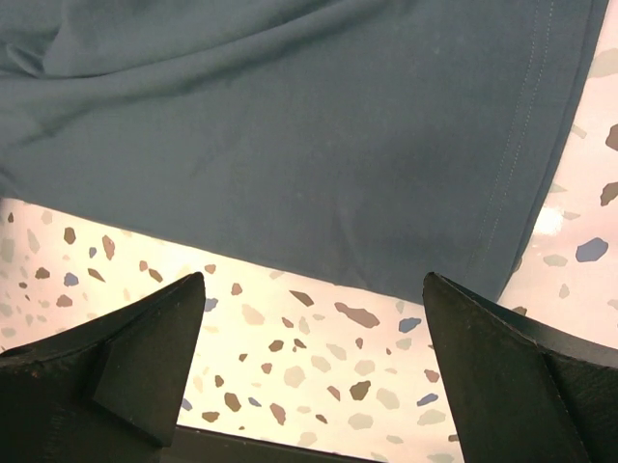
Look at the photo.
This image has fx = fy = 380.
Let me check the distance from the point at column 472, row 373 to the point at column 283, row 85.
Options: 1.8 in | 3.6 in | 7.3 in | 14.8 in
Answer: 7.3 in
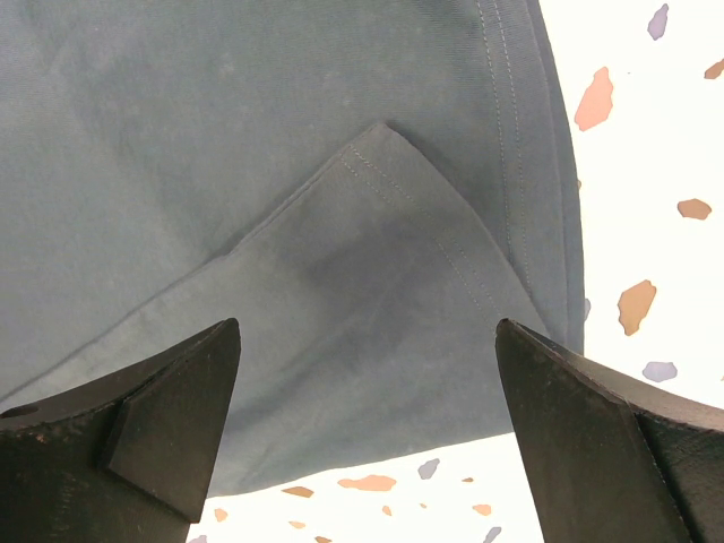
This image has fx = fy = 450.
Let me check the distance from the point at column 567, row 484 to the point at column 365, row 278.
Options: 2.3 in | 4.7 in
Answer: 4.7 in
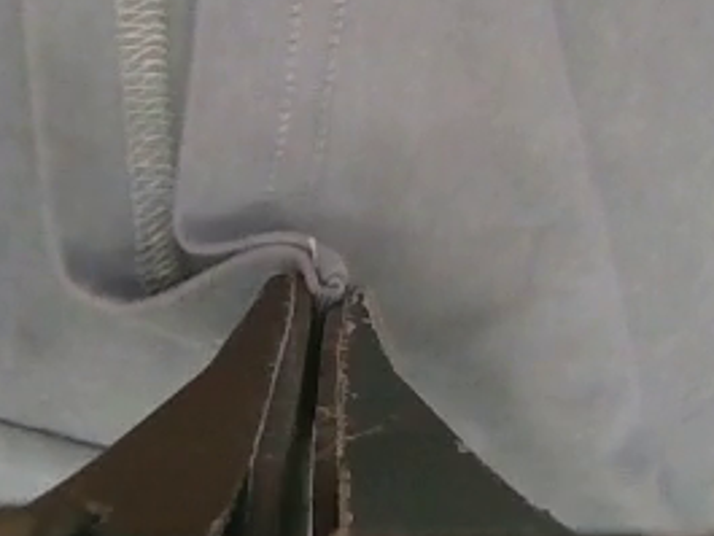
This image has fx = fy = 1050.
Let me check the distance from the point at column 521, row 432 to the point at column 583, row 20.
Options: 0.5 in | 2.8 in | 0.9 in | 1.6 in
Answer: 2.8 in
